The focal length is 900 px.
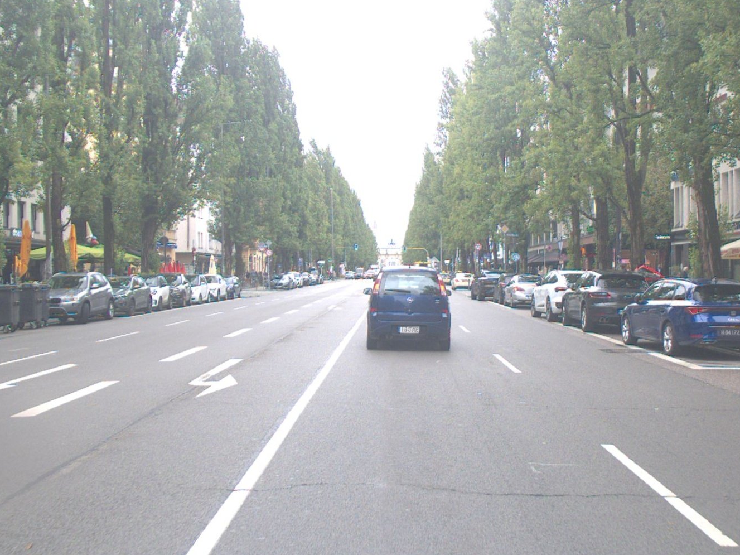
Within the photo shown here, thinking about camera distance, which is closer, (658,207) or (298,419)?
(298,419)

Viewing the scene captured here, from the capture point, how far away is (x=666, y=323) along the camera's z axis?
16407mm

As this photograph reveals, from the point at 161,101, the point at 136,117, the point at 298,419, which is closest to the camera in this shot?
the point at 298,419

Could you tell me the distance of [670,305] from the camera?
17241mm

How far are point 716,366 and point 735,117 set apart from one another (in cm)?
1058

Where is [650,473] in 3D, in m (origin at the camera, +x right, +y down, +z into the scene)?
(2.17, 1.45, 6.90)

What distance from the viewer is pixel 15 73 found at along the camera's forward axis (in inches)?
1434

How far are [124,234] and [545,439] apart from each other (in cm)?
5607

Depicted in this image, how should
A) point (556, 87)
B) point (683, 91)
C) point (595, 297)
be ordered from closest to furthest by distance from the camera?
point (595, 297), point (683, 91), point (556, 87)

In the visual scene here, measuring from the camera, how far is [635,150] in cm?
3917

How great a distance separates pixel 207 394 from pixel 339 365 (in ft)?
12.9

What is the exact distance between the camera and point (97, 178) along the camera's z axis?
145 feet

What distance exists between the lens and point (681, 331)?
1653cm

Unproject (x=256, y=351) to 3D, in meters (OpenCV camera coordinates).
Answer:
(-2.17, 1.35, 17.38)

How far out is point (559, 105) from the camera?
149ft

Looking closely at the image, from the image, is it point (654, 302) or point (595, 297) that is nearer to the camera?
point (654, 302)

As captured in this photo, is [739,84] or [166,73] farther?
[166,73]

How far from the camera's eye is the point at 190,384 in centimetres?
1199

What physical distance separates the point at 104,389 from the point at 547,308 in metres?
19.7

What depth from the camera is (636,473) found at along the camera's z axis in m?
6.86

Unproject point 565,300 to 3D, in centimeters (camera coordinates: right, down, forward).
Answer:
(596, 68, 2727)

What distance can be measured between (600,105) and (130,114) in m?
27.5

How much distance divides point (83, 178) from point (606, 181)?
24.4 meters
